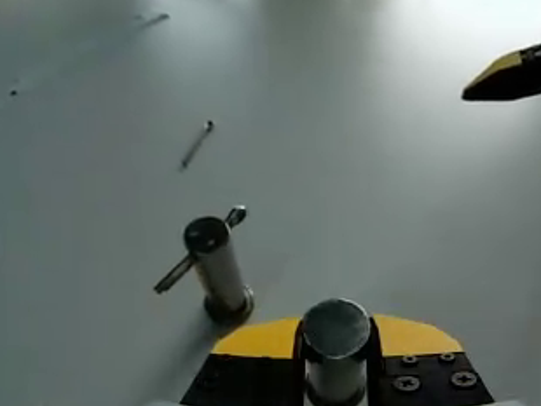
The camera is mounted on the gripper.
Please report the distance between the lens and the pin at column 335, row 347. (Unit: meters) Around 0.101 meters.
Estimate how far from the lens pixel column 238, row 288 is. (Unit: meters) It's about 0.175 meters away.
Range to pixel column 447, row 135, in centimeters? The camera is 28.6 centimeters from pixel column 447, row 135.
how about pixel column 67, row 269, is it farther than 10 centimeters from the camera yes
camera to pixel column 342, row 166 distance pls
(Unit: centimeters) Depth: 26.5 centimeters.
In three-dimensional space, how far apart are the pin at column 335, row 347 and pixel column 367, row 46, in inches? My estimate is 15.3 inches.
